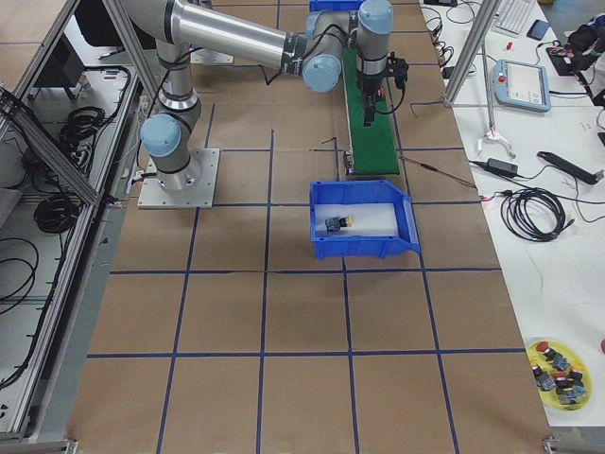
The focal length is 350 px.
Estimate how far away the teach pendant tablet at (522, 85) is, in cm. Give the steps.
Endpoints: (493, 81), (550, 89)
Real size ≈ 23.8 cm
Size in pixels = √((550 - 493)² + (89 - 81)²) = 58 px
Depth = focal length × real size / size in pixels = 350 × 23.8 / 58 = 143.6 cm
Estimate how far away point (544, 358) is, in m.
0.986
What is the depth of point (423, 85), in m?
1.464
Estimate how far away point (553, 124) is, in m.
1.445
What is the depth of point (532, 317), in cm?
106.0
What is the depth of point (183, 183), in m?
1.170
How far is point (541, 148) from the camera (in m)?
1.397
